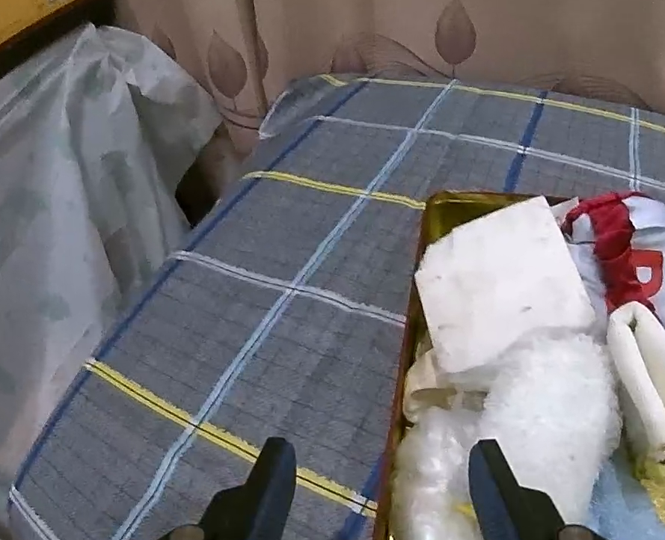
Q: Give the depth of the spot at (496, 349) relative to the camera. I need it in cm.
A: around 17.5 cm
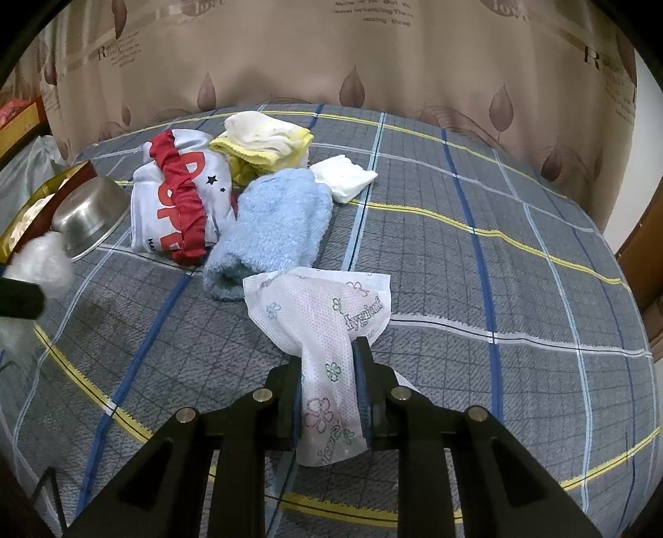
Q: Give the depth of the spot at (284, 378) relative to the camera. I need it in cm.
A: around 8.9 cm
